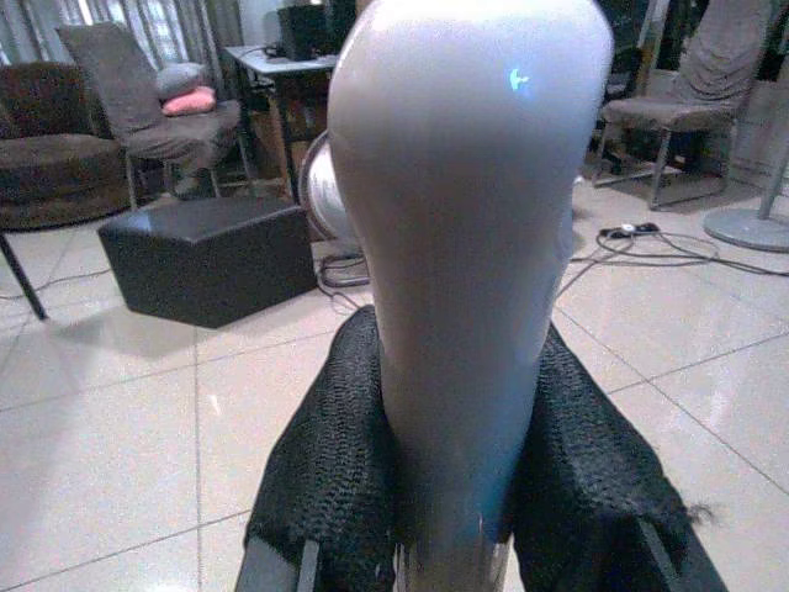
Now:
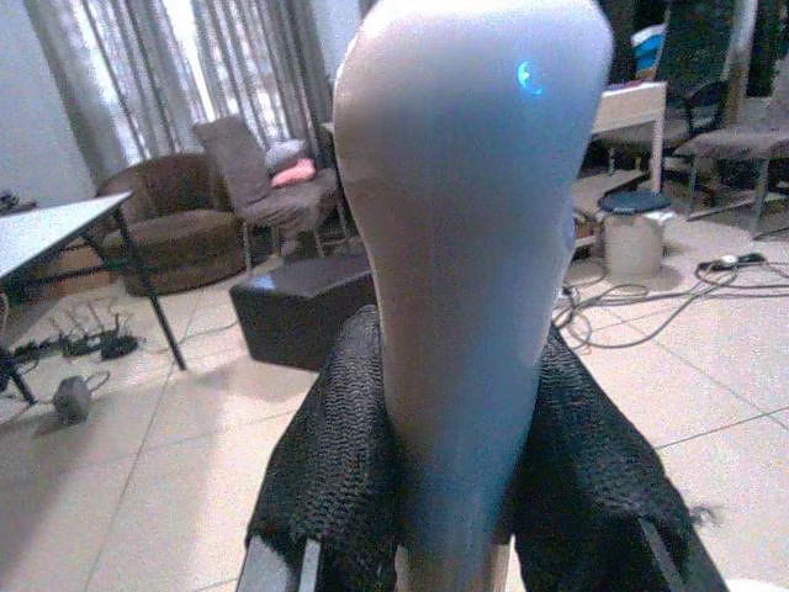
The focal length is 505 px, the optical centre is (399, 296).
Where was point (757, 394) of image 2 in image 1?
[641, 360]
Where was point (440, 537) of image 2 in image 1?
on the gripper
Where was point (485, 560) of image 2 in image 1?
on the gripper
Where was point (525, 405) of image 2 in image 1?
on the gripper
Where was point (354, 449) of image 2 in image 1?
on the gripper
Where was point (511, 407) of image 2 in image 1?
on the gripper
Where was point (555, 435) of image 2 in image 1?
on the gripper
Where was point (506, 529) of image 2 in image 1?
on the gripper
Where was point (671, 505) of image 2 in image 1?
on the gripper
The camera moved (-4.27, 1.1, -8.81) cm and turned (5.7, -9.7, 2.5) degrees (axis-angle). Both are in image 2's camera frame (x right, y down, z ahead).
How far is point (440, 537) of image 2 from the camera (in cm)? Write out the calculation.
Same point in image 1: it moves with the camera, so can't triangulate
Depth by eye ≈ 6.8 cm
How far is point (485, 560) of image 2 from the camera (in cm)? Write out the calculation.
Same point in image 1: it moves with the camera, so can't triangulate
Depth by eye ≈ 7.2 cm
